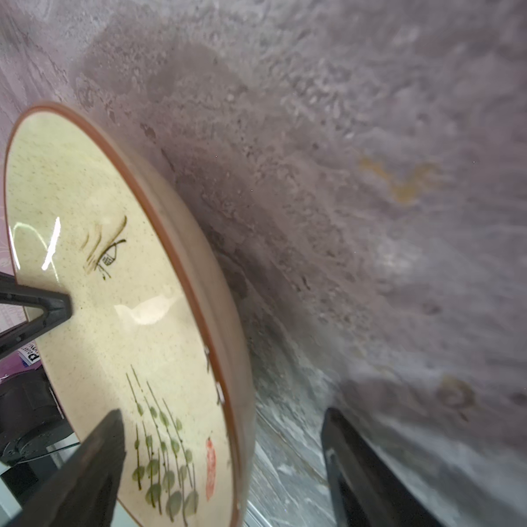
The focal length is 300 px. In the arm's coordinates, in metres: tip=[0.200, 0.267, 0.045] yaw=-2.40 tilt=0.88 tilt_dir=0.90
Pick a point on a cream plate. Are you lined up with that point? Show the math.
Cream plate: at (108, 242)
Where the gripper would land if lowered vertically: (285, 365)
Offset right in the image ≈ -0.090 m
Offset up in the image ≈ 0.020 m
Image right, in the arm's axes = (cos(yaw), sin(yaw)) = (cos(-2.40), sin(-2.40)) = (-0.737, -0.675)
Image up, in the arm's axes = (-sin(yaw), cos(yaw)) = (0.675, -0.737)
Move = offset right × image right + offset up × image up = -0.090 × (-0.737, -0.675) + 0.020 × (0.675, -0.737) = (0.080, 0.046) m
Target = tip + move = (0.200, 0.267) + (0.080, 0.046) = (0.280, 0.313) m
Length of the move = √(0.080² + 0.046²) = 0.092 m
Lined up (within 0.02 m)? 0.092 ≥ 0.02, so no
